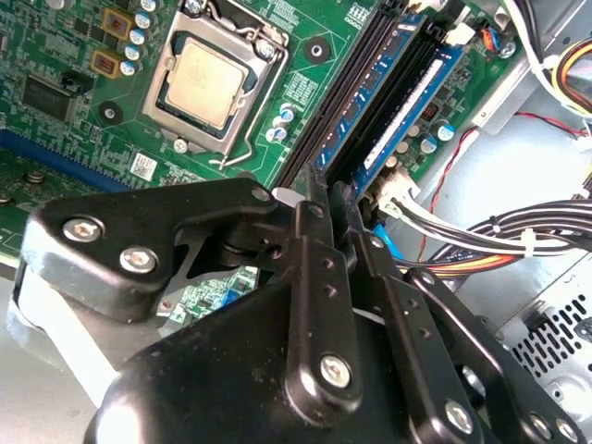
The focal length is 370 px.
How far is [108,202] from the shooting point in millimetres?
82

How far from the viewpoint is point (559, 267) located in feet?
0.816

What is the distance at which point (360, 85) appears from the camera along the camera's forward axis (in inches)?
6.43

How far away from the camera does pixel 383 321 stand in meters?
0.094

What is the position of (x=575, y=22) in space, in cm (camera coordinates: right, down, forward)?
(12.5, -8.7, 16.1)

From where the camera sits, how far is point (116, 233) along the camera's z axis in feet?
0.247

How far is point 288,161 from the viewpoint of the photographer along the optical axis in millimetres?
188

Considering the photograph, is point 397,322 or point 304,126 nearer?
point 397,322

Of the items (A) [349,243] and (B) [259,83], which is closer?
(A) [349,243]

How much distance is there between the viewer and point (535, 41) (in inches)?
5.90

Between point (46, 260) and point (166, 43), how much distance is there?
12.5cm

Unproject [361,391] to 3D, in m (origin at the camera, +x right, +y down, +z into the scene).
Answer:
(0.012, 0.031, 0.065)

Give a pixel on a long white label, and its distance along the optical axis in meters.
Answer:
(403, 113), 0.157 meters

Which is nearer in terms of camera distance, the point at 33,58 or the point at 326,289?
the point at 326,289

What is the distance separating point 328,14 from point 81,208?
0.429ft

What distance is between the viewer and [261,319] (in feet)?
0.256

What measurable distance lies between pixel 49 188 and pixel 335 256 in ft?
0.485

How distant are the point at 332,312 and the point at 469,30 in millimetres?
126
